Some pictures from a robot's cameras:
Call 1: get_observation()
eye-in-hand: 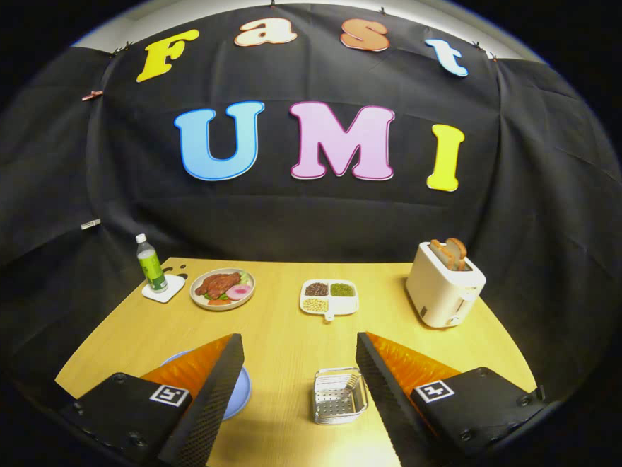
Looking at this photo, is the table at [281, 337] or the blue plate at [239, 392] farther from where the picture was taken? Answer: table
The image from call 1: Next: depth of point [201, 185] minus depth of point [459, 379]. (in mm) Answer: 715
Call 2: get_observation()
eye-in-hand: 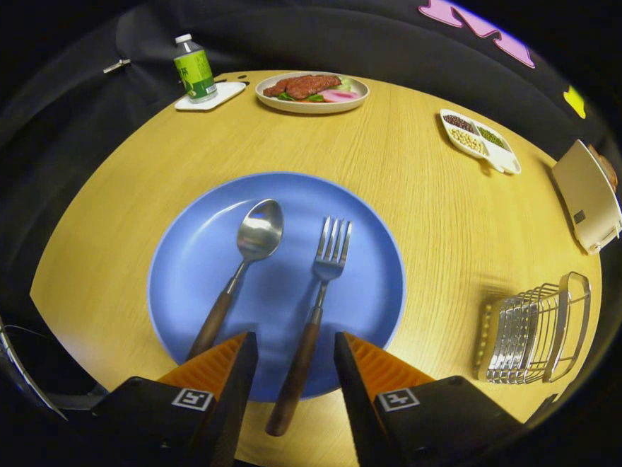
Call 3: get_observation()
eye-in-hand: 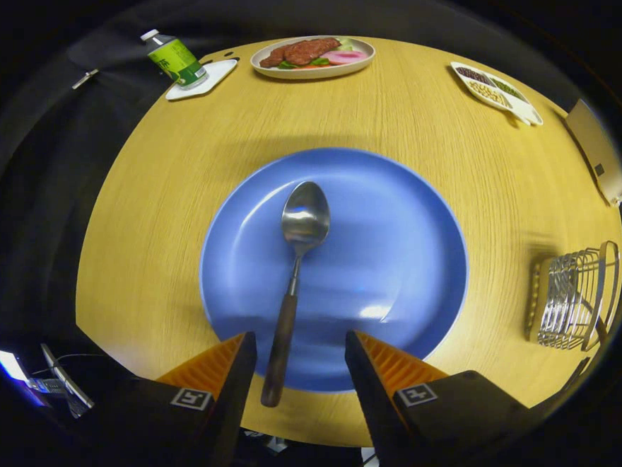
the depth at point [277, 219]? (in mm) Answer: 193
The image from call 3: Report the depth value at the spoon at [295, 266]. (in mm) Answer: 173
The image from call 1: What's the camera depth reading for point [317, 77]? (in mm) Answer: 643
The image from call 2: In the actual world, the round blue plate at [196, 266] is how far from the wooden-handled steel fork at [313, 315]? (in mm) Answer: 111
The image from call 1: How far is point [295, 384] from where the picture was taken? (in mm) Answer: 345
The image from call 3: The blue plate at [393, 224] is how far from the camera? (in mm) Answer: 178
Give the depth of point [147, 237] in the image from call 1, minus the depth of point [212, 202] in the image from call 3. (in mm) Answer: 645
